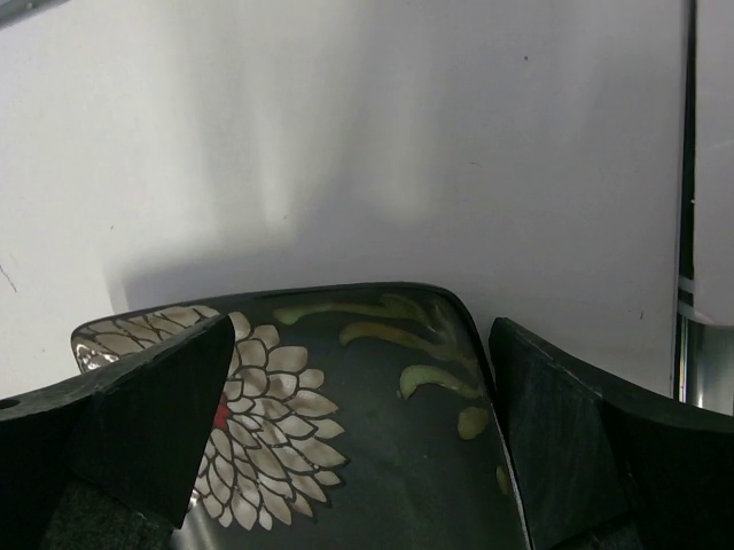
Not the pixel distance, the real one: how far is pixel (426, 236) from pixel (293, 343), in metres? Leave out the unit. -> 0.07
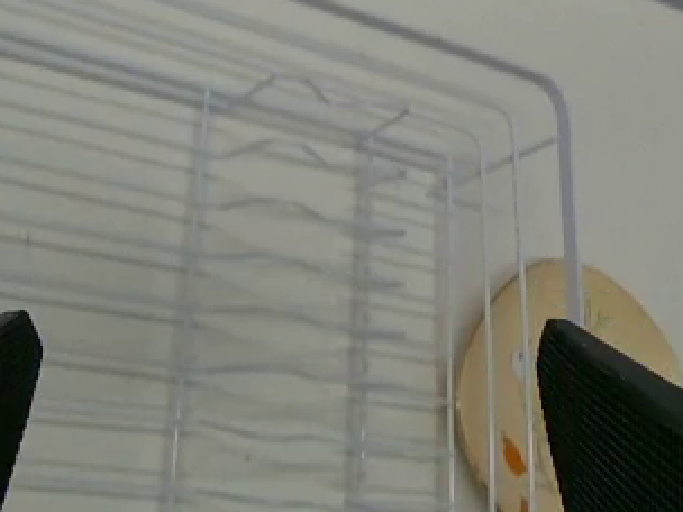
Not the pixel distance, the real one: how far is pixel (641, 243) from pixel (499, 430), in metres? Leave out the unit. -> 0.21
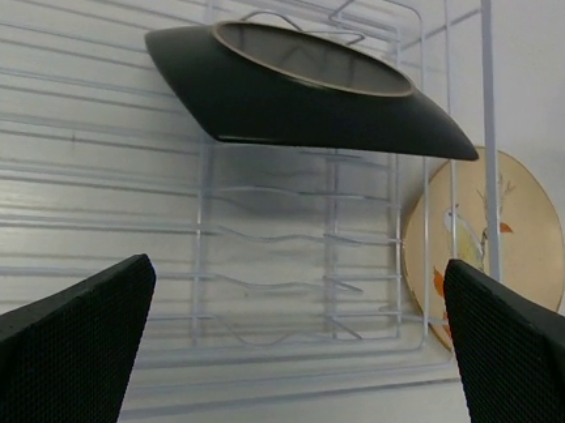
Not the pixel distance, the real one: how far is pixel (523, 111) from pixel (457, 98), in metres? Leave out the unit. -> 0.09
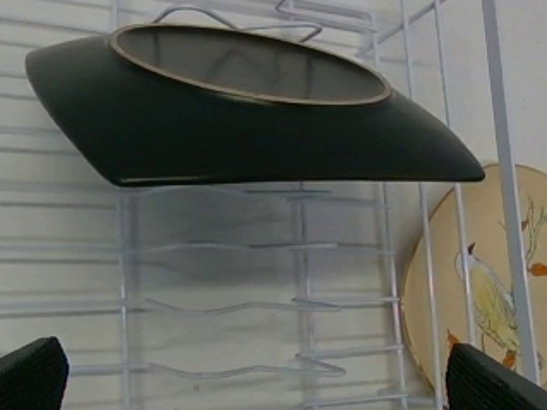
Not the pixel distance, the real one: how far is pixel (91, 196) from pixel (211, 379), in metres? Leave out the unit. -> 0.12
